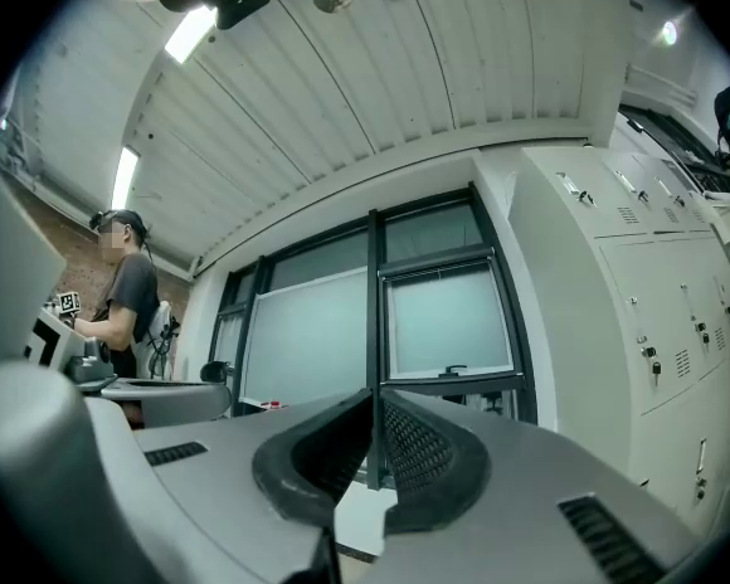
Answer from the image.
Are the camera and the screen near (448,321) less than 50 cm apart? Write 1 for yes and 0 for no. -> 0
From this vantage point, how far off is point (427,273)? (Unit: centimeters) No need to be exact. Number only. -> 136
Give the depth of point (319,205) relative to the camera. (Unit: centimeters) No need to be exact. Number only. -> 174
